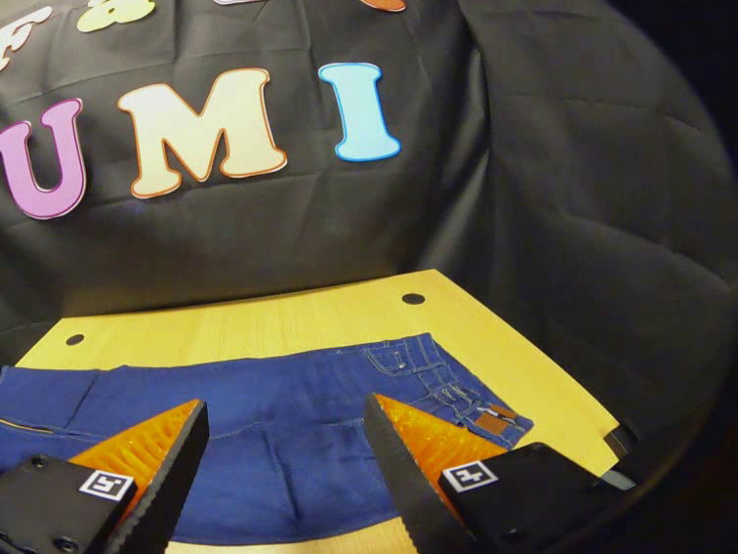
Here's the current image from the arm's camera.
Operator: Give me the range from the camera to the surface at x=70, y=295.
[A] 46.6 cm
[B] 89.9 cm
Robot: A
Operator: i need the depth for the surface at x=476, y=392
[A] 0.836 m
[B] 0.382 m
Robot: B
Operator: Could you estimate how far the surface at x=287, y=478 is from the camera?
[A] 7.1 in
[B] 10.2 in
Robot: B
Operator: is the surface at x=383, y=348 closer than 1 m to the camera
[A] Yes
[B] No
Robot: A
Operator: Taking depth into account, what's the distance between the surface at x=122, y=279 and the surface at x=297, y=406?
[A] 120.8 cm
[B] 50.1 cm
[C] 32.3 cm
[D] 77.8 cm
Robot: B
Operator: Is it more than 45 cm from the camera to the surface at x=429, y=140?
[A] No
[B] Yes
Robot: B
